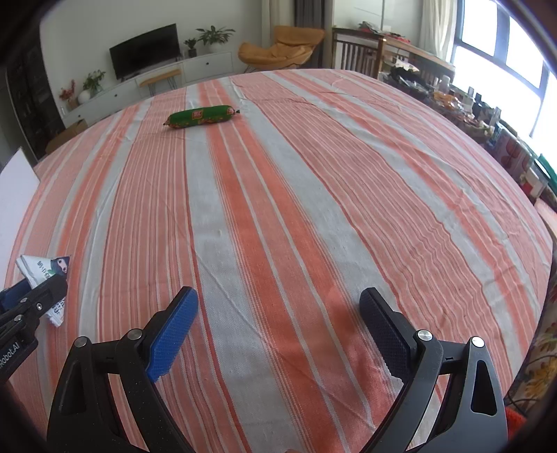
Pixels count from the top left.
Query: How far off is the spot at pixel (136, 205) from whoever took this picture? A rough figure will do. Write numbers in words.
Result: seventeen centimetres
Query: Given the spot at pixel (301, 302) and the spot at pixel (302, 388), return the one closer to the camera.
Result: the spot at pixel (302, 388)
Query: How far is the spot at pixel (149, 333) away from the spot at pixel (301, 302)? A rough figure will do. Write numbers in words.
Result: eight centimetres
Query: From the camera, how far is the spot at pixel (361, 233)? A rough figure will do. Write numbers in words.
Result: fourteen centimetres
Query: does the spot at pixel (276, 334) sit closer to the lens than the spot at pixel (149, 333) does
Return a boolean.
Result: false
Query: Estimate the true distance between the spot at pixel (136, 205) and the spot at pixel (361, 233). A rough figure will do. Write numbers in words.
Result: nineteen centimetres
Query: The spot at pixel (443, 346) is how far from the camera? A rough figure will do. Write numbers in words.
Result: six centimetres
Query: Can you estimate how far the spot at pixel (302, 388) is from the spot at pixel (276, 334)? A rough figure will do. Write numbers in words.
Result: three centimetres
